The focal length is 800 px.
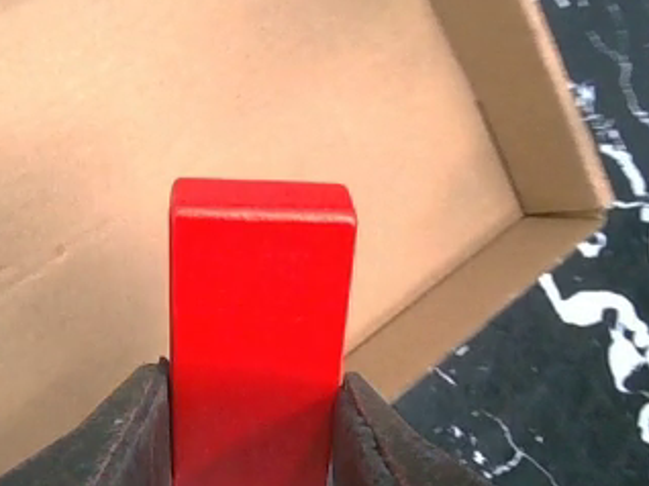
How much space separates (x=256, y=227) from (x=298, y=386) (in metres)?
0.029

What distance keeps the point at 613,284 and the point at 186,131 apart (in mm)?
162

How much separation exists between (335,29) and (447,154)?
0.050 meters

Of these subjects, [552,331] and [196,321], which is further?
[552,331]

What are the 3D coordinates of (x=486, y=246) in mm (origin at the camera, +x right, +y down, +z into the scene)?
(49, 1, 248)

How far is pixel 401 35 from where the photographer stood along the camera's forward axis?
0.235m

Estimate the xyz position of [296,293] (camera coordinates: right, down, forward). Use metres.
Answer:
(-0.004, 0.008, 0.123)

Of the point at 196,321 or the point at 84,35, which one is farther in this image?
the point at 84,35

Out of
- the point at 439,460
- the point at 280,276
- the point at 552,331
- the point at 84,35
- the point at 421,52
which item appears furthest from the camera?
the point at 552,331

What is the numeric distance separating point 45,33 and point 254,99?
5.5 cm

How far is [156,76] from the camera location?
0.653 ft

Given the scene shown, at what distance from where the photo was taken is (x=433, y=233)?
0.788 ft

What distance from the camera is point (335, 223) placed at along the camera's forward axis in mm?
119

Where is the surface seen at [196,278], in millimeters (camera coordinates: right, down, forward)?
(-19, 5, 120)

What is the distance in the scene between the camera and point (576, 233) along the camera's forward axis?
0.233 m

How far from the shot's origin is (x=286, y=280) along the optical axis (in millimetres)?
122

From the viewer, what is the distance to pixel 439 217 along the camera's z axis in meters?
0.241

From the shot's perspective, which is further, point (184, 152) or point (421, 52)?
point (421, 52)

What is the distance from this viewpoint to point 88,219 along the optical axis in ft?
0.629

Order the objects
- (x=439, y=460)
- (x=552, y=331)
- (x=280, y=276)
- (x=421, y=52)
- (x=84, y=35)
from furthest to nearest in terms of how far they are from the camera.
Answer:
(x=552, y=331), (x=421, y=52), (x=84, y=35), (x=280, y=276), (x=439, y=460)

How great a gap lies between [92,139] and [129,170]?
0.012 metres

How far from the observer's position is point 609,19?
0.276m

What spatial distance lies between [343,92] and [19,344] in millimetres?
110
